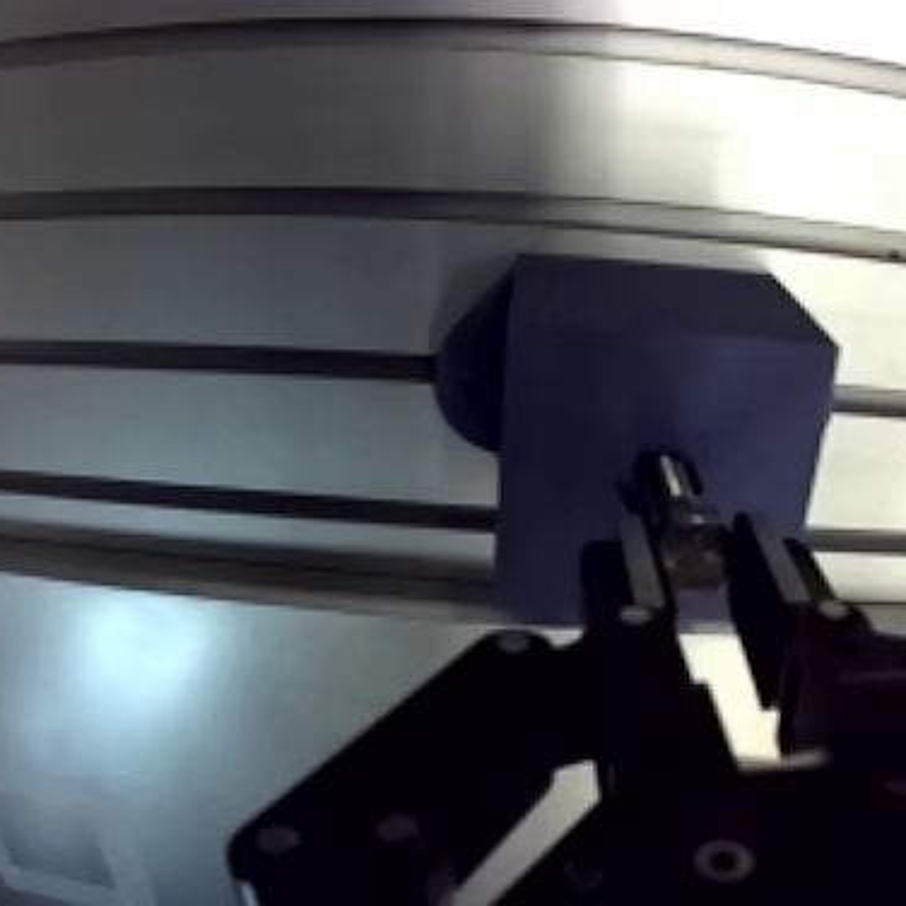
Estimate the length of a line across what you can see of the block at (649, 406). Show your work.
Real span ~ 8.2 cm
Edge pixels: (494, 456), (836, 347)
Span in the image = sqrt((836 - 494)**2 + (456 - 347)**2) = 359 px
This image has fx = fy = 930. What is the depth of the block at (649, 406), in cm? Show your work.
Distance = focal length * real span / span in the image = 930 * 8.2 / 359 = 21.2 cm
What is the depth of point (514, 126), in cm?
24.5
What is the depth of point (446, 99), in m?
0.242
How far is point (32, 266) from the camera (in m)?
0.263
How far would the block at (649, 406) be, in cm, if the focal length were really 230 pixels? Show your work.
Distance = focal length * real span / span in the image = 230 * 8.2 / 359 = 5.3 cm
